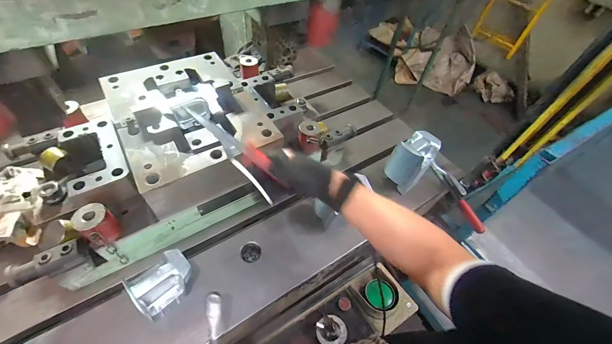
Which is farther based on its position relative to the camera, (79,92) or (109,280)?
(79,92)

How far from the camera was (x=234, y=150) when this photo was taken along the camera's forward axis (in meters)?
0.45

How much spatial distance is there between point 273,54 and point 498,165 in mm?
744

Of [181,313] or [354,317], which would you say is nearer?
[181,313]

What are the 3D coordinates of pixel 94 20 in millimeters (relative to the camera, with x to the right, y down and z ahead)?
(-205, -147, 264)

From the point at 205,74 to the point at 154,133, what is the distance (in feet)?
0.71

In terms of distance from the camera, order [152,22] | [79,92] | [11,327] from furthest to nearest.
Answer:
1. [79,92]
2. [11,327]
3. [152,22]

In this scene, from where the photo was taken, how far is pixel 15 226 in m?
0.55

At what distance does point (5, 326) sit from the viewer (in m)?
0.47

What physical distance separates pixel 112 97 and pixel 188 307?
456 millimetres

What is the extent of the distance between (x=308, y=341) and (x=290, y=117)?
0.51 m

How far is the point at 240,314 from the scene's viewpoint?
55.1 centimetres

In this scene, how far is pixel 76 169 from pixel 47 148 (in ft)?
0.35

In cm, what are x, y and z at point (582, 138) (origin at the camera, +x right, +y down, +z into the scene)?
(97.8, -11.9, 96.8)

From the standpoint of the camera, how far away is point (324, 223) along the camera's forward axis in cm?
63.9

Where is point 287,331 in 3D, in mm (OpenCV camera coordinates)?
(-42, 355, 607)

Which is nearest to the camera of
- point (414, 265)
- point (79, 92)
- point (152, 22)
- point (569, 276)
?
point (152, 22)

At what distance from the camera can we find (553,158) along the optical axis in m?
0.67

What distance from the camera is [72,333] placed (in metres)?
0.47

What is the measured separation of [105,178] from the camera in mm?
506

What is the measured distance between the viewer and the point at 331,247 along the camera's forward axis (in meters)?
0.63

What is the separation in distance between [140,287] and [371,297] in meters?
0.51

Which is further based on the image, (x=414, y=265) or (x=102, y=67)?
(x=102, y=67)
